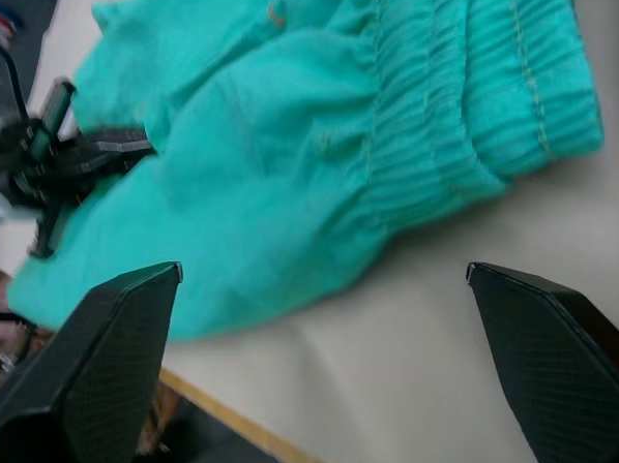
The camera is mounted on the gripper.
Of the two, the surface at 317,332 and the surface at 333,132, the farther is the surface at 317,332.
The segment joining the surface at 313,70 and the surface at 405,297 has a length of 7 centimeters.
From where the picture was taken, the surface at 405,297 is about 11 centimeters away.
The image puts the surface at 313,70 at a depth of 12 centimeters.
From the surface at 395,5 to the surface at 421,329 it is 8 centimeters.
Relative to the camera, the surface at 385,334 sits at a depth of 12 centimeters.
